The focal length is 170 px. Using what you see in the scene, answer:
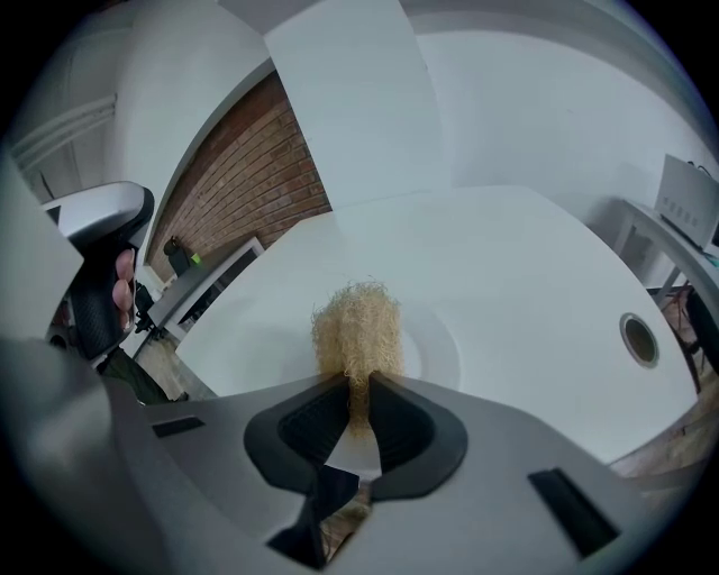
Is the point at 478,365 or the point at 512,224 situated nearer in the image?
the point at 478,365

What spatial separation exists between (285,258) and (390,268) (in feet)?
0.858

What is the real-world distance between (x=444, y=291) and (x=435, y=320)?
0.042 m

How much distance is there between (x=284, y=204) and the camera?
802 millimetres

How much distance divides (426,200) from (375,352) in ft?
1.409

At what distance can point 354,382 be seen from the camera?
102mm

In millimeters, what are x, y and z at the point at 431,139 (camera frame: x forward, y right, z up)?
(349, 187, 393)

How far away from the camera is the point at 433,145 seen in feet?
1.176

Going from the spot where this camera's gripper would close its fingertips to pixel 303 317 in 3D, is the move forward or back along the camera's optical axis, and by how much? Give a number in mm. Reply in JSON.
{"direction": "forward", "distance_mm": 112}

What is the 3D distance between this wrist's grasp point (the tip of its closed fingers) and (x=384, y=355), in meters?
0.024

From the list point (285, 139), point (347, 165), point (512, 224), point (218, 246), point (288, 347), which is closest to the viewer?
point (288, 347)

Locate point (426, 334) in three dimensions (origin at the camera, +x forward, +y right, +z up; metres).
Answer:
(0.155, 0.062, -0.046)

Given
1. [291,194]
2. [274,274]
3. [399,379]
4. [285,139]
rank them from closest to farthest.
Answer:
[399,379], [274,274], [285,139], [291,194]

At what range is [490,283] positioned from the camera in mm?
171

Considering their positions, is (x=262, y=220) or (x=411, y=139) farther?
(x=262, y=220)

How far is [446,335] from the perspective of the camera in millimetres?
148

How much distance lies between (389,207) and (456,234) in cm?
23.2

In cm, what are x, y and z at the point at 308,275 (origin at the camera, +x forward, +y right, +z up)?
(29.0, -9.3, 2.0)

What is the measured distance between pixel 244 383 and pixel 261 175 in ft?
3.121

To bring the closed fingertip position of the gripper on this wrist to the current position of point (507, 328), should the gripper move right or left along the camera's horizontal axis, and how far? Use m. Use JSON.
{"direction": "right", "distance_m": 0.145}

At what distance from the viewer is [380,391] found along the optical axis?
0.088 m

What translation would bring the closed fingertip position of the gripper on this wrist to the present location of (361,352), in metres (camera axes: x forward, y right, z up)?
(-0.001, 0.007, 0.011)

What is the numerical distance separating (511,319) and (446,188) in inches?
17.44

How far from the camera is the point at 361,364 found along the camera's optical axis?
104mm

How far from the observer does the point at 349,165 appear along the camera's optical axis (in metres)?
0.454

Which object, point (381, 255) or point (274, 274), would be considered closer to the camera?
point (381, 255)

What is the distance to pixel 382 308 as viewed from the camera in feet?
0.362
